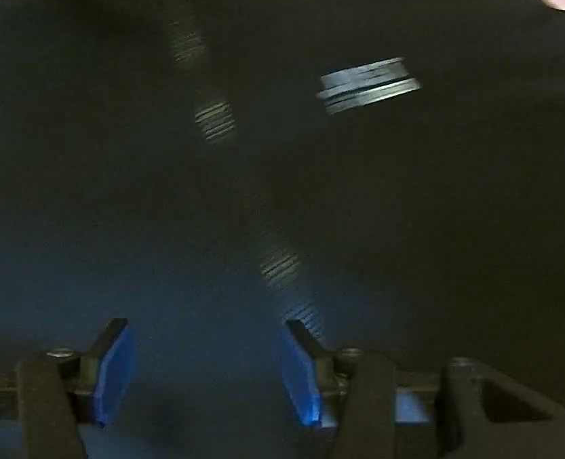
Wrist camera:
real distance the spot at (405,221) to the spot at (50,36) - 23.6 centimeters.
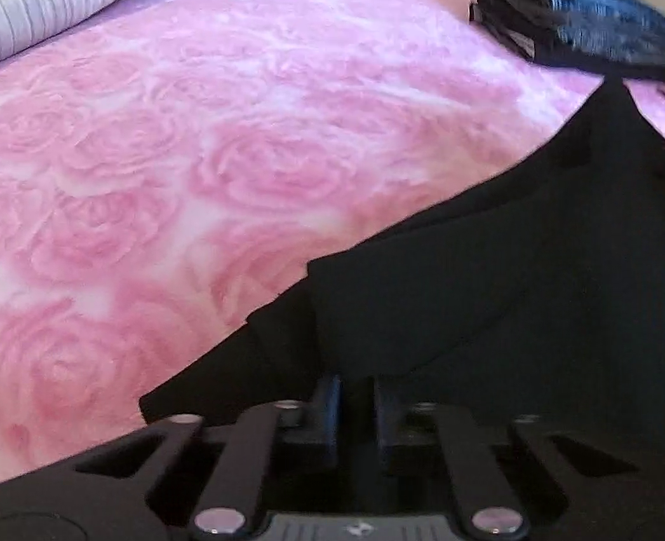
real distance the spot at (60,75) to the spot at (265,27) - 27.8 centimeters.
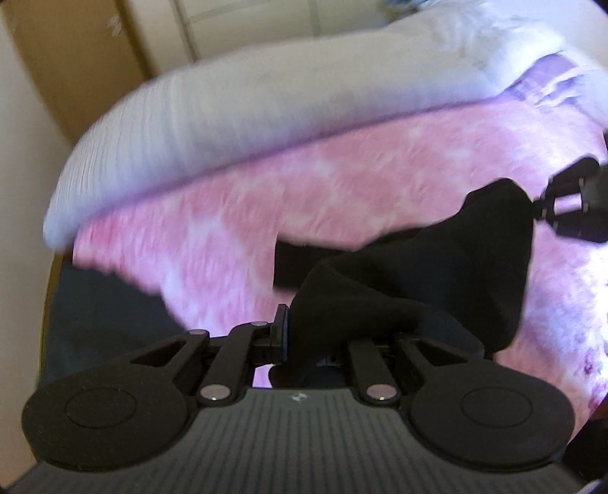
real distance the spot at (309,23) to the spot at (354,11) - 36.9 centimeters.
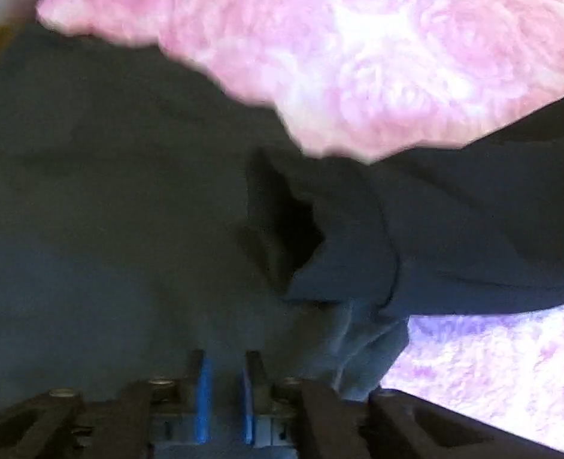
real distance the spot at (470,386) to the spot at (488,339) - 3.3 centimeters.
